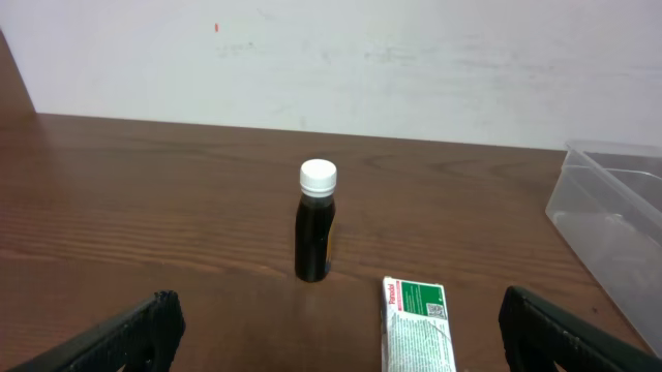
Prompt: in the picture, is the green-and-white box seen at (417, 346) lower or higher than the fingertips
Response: lower

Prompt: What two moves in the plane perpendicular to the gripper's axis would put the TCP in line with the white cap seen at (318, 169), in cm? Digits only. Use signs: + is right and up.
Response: (-1.2, -3.5)

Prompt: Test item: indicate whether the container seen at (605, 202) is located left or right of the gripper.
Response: right

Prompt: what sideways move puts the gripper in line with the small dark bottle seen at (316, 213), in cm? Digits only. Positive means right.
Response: -1.4

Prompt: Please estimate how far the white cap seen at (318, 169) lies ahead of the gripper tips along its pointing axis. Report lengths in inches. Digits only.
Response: 7.0

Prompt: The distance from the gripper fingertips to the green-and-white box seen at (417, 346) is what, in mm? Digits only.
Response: 169

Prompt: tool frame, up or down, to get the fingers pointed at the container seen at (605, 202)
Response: down

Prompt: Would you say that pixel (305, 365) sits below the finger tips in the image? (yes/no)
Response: yes

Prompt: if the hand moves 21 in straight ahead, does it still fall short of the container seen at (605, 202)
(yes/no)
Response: no

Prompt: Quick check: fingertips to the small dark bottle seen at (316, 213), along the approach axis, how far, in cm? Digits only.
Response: 17.1

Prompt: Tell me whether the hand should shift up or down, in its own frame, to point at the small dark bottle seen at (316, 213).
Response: down

